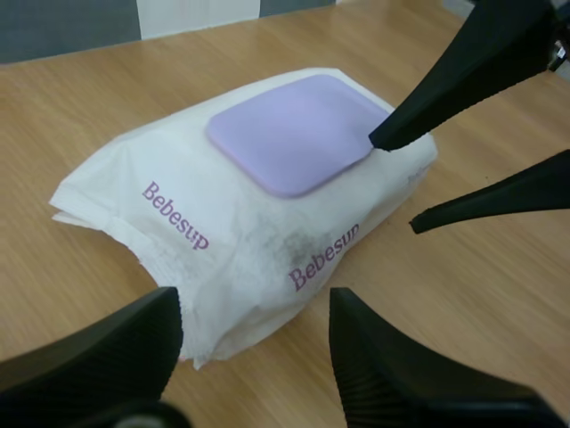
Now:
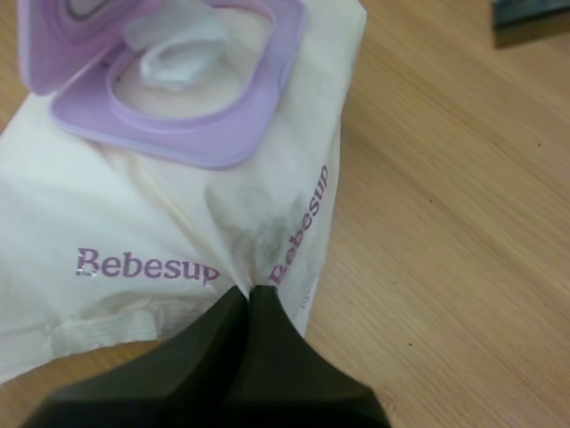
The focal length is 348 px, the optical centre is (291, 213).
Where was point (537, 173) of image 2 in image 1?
hidden
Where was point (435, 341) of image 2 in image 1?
hidden
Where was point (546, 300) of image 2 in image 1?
[486, 311]
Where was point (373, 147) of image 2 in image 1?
hidden
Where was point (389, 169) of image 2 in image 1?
hidden
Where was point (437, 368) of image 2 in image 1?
hidden
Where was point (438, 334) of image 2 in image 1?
hidden
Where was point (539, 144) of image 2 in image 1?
hidden
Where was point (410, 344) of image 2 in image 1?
hidden
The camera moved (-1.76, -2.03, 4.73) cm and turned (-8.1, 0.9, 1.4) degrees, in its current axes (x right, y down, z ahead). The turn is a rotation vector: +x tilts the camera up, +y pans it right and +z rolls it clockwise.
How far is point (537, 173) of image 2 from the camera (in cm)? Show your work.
Match in image 1: hidden, so can't triangulate
Depth ≈ 26.3 cm
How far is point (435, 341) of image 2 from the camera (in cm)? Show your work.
Match in image 1: hidden, so can't triangulate
Depth ≈ 17.5 cm
